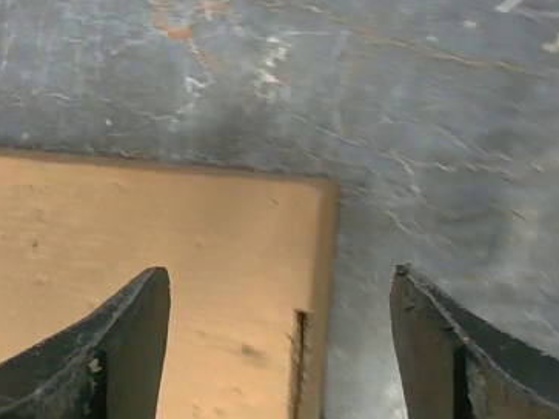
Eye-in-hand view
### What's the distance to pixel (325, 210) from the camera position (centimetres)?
19.4 cm.

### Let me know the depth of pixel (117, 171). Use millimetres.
203 mm.

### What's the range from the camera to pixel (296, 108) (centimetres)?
21.5 cm.

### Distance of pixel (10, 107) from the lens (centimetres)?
24.7 cm.

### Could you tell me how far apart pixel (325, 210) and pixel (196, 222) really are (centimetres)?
4.3 cm.

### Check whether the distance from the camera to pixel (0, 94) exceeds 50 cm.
No.

